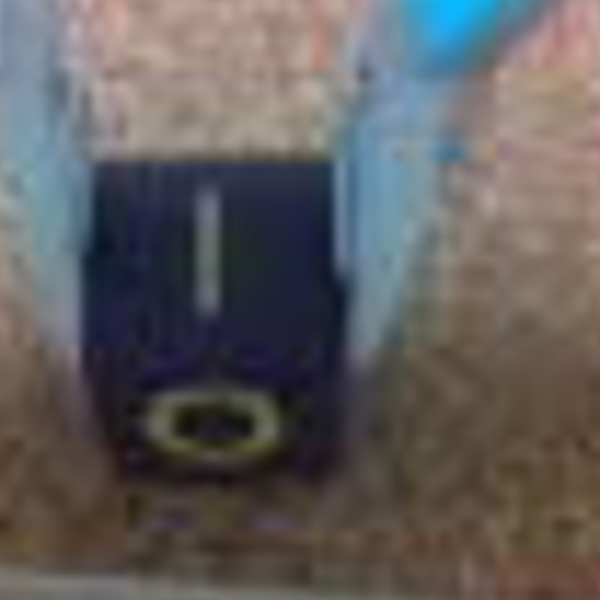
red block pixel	Red block not visible
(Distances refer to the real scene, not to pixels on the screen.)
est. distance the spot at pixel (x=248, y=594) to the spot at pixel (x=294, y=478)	19 millimeters
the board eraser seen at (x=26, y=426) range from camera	Not visible
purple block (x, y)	(x=213, y=328)
